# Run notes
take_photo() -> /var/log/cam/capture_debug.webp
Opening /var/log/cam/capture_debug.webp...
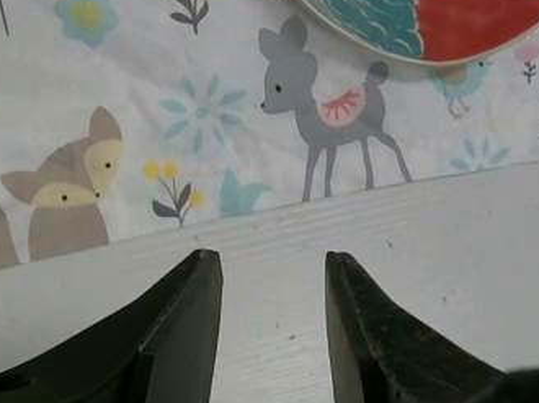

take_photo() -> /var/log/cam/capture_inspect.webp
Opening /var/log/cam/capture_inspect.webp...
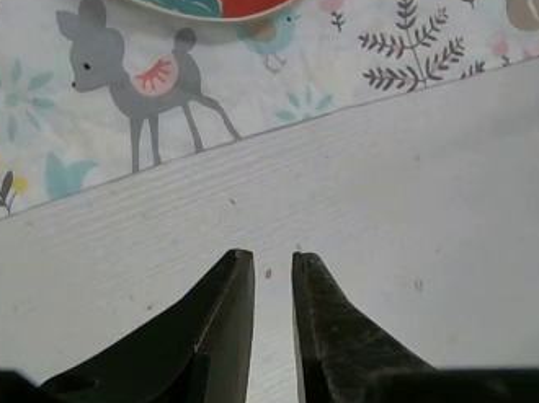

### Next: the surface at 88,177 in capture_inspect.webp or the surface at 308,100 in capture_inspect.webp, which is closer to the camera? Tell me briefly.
That would be the surface at 88,177 in capture_inspect.webp.

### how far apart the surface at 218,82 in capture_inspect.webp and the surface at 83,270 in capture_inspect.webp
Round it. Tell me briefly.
It's about 12cm.

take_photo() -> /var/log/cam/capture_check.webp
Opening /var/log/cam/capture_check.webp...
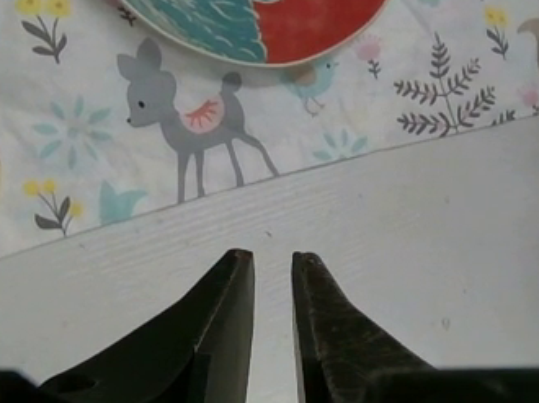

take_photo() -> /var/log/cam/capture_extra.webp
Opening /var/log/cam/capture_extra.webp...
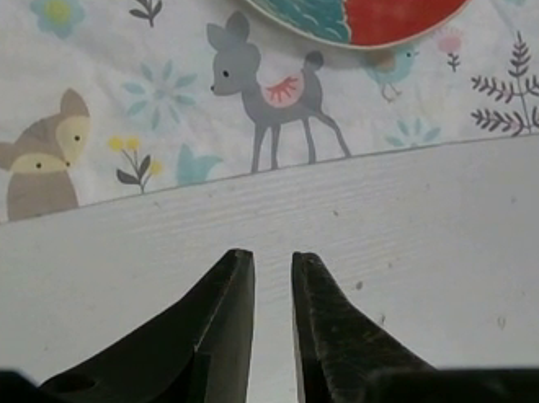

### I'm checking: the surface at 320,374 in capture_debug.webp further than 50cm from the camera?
Nope

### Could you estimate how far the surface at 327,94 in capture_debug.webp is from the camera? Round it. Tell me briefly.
It's about 33cm away.

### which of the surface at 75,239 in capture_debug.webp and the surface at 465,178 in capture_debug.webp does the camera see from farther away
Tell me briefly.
The surface at 465,178 in capture_debug.webp, it's more distant.

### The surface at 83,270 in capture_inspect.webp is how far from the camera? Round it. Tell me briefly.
The depth is 32cm.

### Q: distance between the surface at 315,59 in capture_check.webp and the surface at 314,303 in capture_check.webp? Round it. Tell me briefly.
Around 31cm.

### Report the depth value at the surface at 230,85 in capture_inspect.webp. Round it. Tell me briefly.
Approximately 36cm.

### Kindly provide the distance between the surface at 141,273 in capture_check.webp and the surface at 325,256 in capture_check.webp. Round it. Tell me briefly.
That's roughly 11cm.

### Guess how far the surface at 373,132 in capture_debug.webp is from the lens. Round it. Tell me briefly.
Roughly 34cm from the viewpoint.

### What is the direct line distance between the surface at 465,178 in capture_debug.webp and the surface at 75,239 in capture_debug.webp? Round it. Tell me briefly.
My estimate is 21cm.

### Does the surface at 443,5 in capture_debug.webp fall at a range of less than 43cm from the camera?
Yep

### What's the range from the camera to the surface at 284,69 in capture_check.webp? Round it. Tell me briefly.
Looks like 39cm.

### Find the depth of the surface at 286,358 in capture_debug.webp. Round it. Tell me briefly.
That's 33cm.

